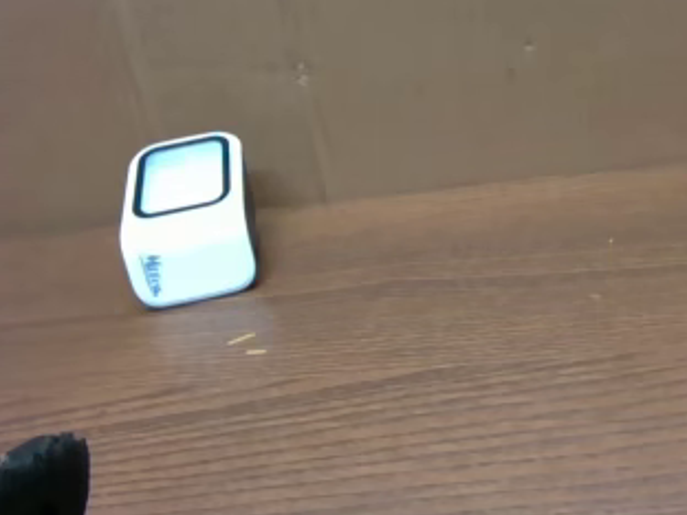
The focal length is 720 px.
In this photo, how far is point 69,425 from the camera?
443 millimetres

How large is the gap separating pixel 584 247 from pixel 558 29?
0.18 metres

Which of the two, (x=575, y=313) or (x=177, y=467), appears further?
(x=575, y=313)

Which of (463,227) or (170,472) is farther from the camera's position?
(463,227)

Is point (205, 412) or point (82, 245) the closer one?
point (205, 412)

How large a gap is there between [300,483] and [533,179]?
0.36 metres

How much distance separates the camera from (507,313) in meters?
0.44

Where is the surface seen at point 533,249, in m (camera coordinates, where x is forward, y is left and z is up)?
(0.506, -0.139, 0.006)

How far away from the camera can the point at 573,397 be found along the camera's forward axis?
0.36m

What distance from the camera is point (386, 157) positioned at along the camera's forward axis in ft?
2.08

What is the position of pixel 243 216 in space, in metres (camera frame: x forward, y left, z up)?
(0.522, 0.069, 0.030)

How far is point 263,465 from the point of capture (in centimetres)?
37.6

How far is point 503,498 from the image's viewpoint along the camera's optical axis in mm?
321

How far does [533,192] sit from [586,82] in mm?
101

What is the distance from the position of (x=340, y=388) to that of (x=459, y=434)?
0.271 feet

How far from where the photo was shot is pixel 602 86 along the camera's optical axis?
56.5 centimetres

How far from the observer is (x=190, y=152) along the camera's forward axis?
1.887 feet

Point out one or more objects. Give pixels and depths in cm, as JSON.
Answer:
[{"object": "scanner", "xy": [186, 218], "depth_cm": 52.6}]
